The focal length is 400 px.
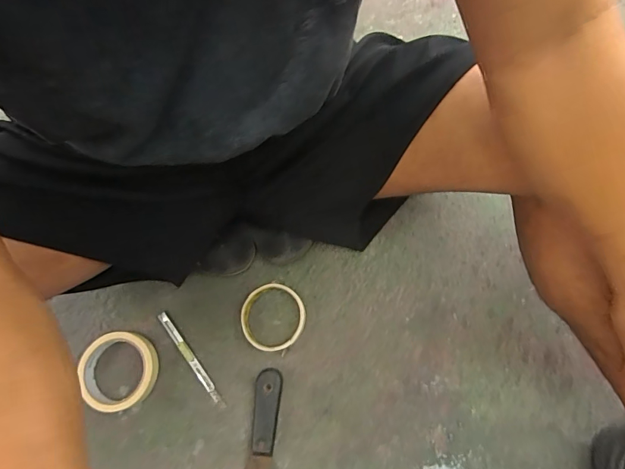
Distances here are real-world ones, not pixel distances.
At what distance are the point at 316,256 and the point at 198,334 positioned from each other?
0.189m

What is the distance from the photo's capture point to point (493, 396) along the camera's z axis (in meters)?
0.483

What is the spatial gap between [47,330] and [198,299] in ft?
0.951

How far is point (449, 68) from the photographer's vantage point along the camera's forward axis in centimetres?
37.4

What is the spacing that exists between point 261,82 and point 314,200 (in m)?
0.185

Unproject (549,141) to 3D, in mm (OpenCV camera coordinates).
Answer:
(173, -68, 281)

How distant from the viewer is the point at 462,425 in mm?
479

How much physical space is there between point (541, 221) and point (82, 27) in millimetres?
398

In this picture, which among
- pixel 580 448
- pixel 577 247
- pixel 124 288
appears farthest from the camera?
pixel 124 288

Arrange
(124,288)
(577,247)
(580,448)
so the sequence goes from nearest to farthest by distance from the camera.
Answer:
(577,247) → (580,448) → (124,288)

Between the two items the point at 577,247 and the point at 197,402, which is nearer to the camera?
the point at 577,247

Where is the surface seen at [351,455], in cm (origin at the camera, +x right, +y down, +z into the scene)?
(4.9, 26.9, 48.6)

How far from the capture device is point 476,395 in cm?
48.6

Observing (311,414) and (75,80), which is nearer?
(75,80)

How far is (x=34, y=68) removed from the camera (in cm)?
23.4

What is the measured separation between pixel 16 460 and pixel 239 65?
27.1 centimetres

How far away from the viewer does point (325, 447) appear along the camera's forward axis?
1.614ft

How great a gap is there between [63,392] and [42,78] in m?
0.188

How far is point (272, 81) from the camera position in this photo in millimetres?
307

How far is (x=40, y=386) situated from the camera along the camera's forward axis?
0.246 metres

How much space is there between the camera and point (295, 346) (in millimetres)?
529

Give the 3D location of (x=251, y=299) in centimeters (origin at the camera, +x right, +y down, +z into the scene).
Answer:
(-8.1, 8.7, 54.5)
